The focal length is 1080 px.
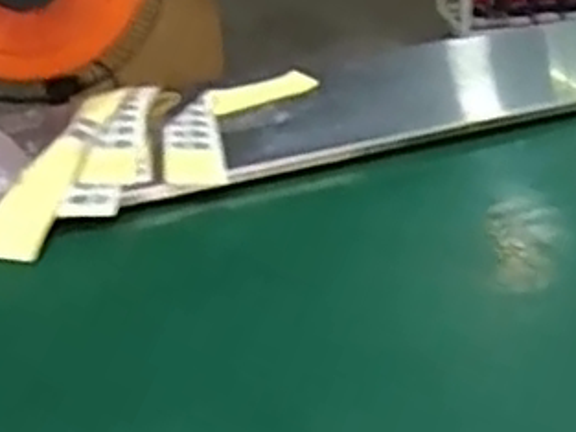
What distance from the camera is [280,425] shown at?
82.6 centimetres

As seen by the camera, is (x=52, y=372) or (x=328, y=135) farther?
(x=328, y=135)

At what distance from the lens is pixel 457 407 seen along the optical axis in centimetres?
82.8

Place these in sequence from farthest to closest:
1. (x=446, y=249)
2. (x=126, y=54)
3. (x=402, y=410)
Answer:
(x=126, y=54)
(x=446, y=249)
(x=402, y=410)

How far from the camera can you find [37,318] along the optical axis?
945mm

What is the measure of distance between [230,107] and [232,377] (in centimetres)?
40.4

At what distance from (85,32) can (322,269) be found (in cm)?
52.9

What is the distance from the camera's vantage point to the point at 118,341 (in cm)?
91.2

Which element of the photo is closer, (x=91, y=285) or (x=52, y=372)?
(x=52, y=372)

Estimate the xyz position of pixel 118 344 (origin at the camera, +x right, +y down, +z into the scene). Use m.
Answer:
(-0.130, 0.100, 0.909)

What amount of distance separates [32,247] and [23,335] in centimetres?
11.1

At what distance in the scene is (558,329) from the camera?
85.4 cm

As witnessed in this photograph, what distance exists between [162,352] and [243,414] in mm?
96

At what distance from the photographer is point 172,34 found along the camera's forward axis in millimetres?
2548

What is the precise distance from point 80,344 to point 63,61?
20.56 inches

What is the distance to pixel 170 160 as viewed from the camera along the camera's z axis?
1.103 metres

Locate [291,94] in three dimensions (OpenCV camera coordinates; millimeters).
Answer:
(5, -135, 1210)

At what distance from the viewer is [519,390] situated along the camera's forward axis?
831 mm

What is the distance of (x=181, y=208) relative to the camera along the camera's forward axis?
1.058 meters

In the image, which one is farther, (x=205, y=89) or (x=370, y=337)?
(x=205, y=89)

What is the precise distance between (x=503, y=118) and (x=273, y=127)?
250mm

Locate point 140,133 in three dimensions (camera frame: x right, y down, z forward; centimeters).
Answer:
(-14.7, -8.6, 114.6)

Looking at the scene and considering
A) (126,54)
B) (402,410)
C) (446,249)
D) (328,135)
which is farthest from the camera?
(126,54)
